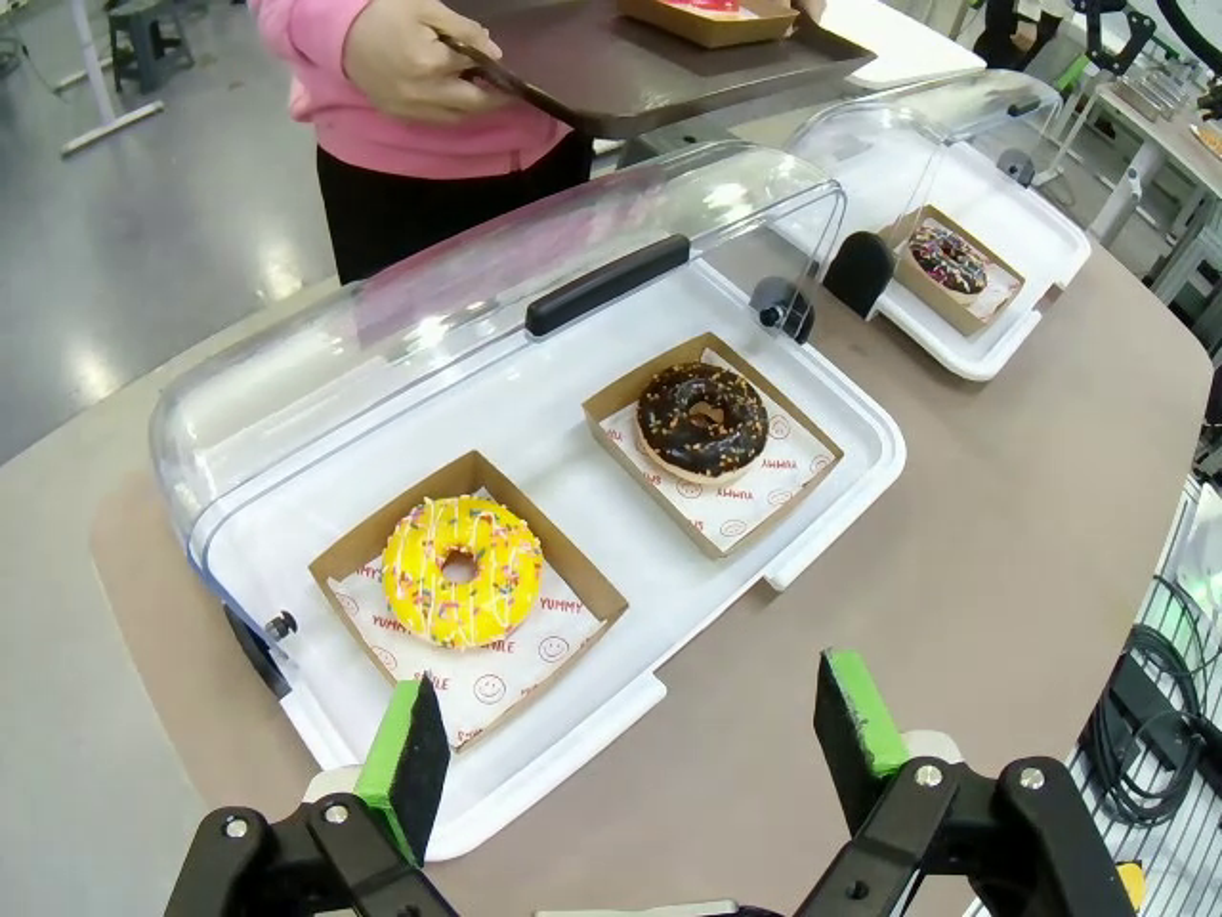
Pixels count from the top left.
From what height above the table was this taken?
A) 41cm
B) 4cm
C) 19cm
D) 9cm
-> A
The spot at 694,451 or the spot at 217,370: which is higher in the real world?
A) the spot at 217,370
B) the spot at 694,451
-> A
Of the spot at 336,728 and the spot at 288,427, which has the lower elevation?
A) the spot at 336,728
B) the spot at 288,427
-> A
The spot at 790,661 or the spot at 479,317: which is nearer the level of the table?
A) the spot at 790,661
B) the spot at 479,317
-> A
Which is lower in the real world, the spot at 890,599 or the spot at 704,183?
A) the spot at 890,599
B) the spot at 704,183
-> A
